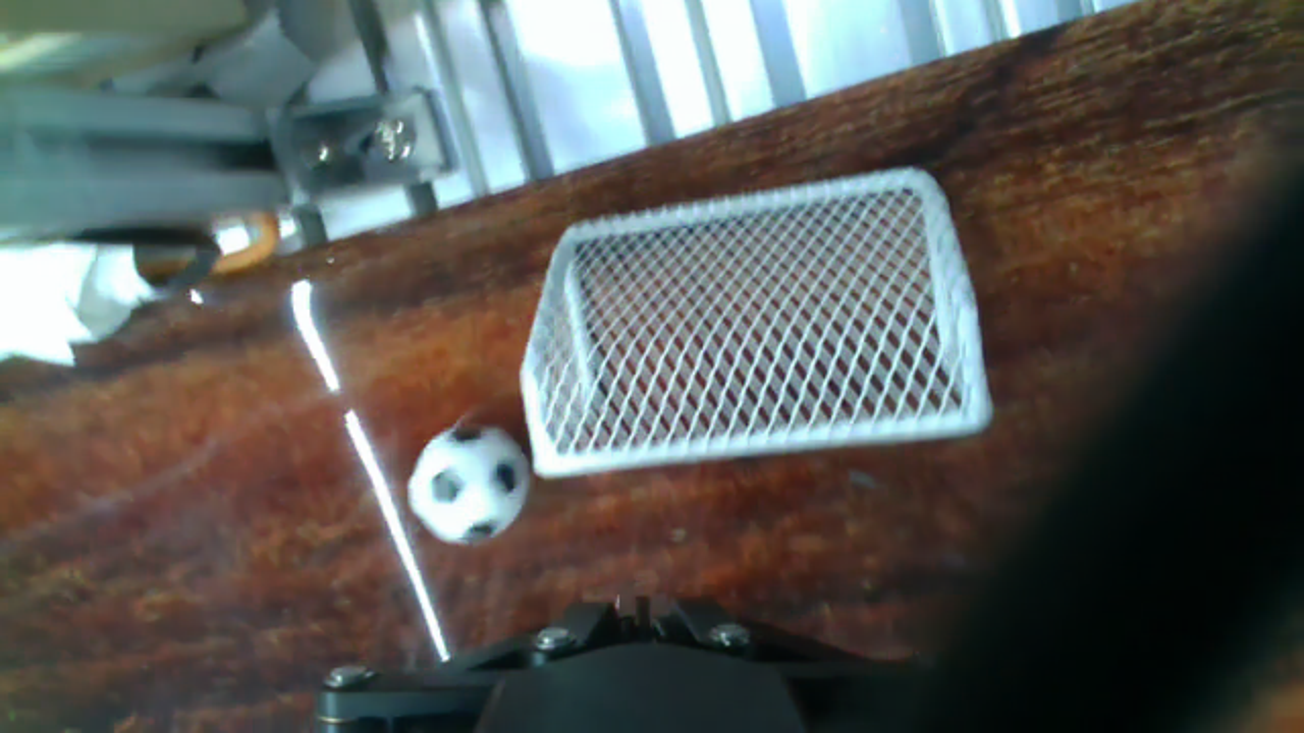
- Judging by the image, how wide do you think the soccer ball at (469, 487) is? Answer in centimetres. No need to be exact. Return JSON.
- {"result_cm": 4}
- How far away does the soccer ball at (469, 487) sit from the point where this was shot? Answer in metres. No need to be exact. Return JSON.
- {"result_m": 0.28}
